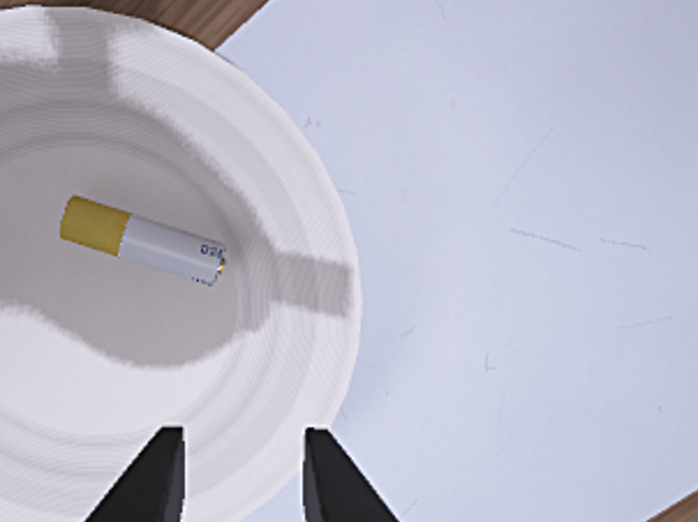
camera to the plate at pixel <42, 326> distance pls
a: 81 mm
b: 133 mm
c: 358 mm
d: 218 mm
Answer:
d
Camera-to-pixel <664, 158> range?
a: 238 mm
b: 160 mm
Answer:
a
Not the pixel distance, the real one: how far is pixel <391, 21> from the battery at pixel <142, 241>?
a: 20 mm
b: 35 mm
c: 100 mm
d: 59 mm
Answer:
c
